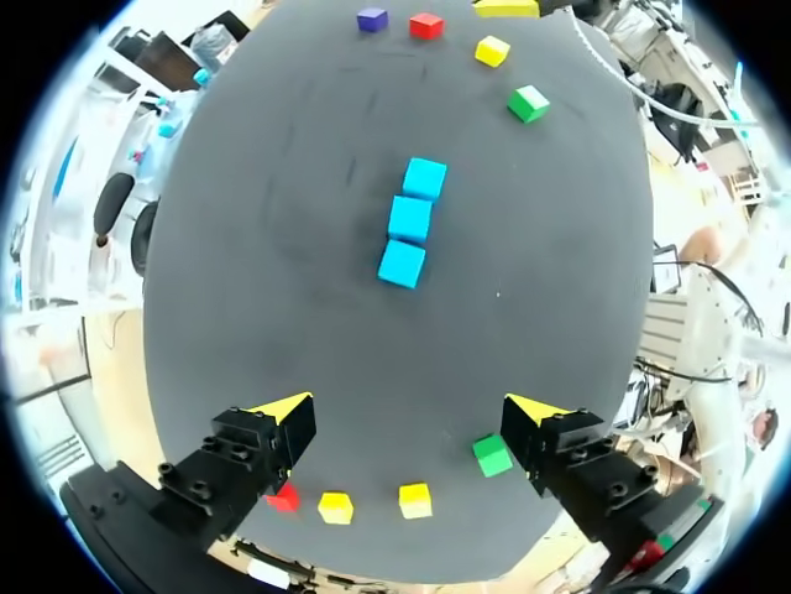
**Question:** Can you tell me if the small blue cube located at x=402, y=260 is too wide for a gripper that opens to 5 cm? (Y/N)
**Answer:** N

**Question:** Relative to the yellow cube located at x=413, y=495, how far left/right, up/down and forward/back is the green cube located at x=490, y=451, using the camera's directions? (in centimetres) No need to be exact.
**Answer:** right 7, then up 6, then back 1

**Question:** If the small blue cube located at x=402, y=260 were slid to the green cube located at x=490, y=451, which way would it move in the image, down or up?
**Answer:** down

